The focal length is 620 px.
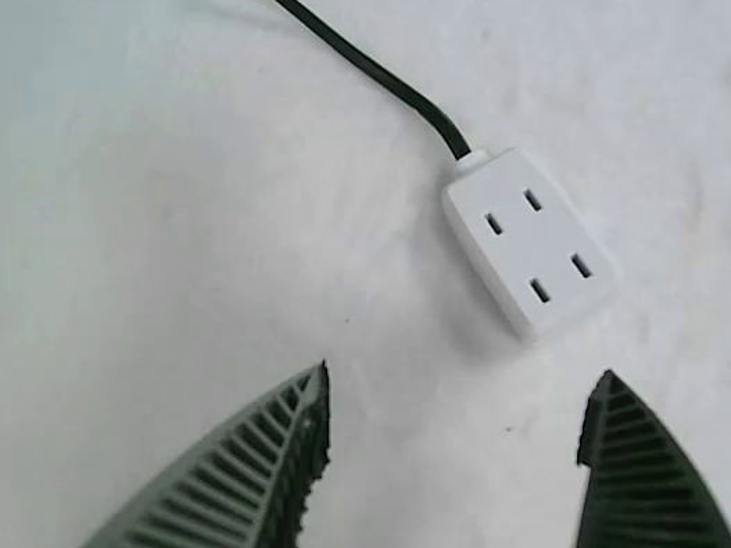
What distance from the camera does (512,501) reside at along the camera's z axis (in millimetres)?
161

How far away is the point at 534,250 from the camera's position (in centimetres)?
16.5

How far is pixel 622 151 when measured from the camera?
18.6 cm

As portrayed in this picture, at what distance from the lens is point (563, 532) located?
0.16 meters

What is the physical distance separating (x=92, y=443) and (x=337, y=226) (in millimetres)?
100

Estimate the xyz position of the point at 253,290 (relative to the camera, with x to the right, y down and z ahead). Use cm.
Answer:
(-3.6, 0.5, 19.8)

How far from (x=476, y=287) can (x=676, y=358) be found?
5.5 centimetres

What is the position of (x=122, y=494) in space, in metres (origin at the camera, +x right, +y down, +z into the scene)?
(-0.071, 0.065, 0.186)

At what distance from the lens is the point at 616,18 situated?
0.20 metres

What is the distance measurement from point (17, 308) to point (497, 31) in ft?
0.62

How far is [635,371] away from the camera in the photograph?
6.50 inches

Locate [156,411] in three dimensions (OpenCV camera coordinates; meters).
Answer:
(-0.064, 0.042, 0.192)

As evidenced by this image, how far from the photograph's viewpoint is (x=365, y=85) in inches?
8.46

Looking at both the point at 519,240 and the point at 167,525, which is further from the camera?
the point at 519,240

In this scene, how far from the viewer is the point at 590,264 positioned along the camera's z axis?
0.16 metres

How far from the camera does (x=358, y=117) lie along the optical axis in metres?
0.21

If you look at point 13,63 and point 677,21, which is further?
point 13,63

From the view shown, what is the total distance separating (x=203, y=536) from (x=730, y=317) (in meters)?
0.14

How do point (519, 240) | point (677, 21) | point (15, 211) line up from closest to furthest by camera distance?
point (519, 240)
point (677, 21)
point (15, 211)

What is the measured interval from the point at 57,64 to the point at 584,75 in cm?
20.2

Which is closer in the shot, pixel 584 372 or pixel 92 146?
pixel 584 372

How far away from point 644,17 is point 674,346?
107mm

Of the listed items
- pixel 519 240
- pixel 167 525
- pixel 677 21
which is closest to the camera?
pixel 167 525
